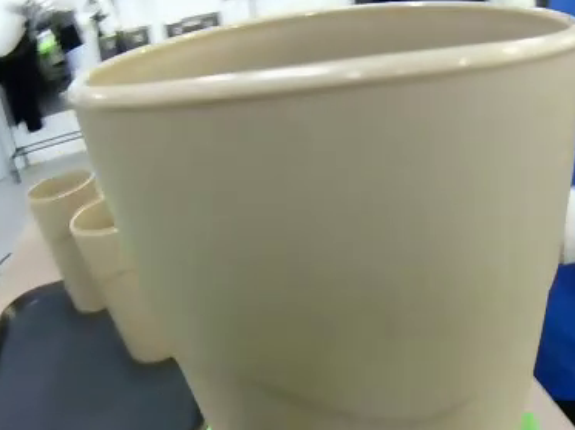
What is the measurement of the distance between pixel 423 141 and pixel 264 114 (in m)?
0.016

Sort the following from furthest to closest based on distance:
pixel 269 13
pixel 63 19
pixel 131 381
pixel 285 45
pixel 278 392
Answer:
pixel 269 13 → pixel 63 19 → pixel 131 381 → pixel 285 45 → pixel 278 392

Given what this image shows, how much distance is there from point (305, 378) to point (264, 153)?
3.2cm

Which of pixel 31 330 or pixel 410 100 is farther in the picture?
pixel 31 330

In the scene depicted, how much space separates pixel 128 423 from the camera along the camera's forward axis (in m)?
0.471

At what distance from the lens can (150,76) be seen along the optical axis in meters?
0.098

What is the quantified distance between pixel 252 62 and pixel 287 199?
0.065m

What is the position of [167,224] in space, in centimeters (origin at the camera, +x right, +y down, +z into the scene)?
(-1.4, 0.1, 6.5)

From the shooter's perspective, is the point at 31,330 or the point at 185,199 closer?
the point at 185,199

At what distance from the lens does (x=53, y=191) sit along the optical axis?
0.629m

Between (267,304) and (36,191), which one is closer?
(267,304)

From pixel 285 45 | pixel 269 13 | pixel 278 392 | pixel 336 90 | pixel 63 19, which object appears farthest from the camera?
pixel 269 13

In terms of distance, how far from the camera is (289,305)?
2.56 inches

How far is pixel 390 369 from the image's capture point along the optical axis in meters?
0.069

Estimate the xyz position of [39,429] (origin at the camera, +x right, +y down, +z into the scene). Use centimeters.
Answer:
(-24.6, 19.6, 47.8)

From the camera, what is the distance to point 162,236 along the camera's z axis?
0.217ft

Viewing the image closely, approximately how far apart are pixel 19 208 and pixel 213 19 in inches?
75.45

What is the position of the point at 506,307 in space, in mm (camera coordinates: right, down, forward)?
(29, 12, 70)

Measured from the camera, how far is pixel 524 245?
66 mm

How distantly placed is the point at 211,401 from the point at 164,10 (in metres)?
4.184

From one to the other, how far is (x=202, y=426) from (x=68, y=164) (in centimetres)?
394.0

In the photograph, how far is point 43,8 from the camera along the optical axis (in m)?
0.882

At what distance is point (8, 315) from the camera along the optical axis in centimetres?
65.9
